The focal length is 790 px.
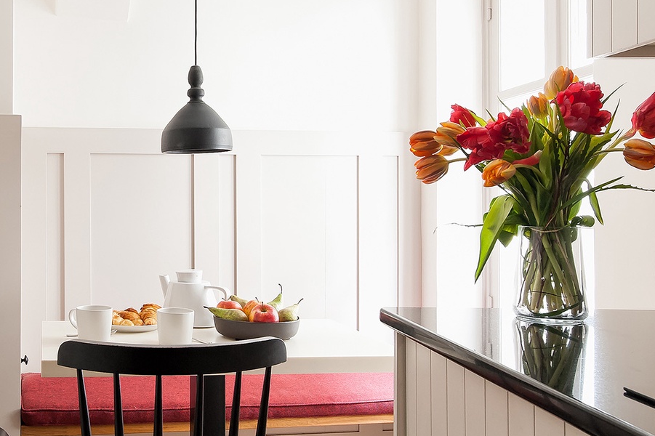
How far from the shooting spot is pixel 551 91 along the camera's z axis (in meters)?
1.67

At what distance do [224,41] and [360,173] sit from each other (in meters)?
0.87

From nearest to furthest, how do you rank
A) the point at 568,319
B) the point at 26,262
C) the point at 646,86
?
the point at 568,319 < the point at 646,86 < the point at 26,262

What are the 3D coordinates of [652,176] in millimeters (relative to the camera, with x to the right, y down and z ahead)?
(863, -110, 2252)

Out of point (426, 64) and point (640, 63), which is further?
point (426, 64)

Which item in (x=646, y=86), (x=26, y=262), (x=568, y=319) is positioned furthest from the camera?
(x=26, y=262)

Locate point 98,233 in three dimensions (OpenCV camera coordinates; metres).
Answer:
(-1.01, 0.07, 3.42)

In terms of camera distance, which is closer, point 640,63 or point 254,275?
point 640,63

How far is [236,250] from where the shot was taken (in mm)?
3595

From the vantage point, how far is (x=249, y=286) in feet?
11.8

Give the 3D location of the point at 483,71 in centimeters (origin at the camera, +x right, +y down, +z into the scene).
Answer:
(69, -66, 370)

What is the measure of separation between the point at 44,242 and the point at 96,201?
0.94ft

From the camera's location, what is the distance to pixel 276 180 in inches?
143

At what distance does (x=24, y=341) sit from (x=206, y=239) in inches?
35.9

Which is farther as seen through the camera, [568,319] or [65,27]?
[65,27]

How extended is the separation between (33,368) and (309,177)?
1496mm

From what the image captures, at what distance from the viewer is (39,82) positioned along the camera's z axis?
3.35 meters

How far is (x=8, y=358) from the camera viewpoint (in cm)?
258

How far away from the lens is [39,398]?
2.77m

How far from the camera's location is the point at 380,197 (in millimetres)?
3779

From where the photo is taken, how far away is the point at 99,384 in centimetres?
297

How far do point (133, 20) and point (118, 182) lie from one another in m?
0.73

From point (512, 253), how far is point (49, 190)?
2.03 metres
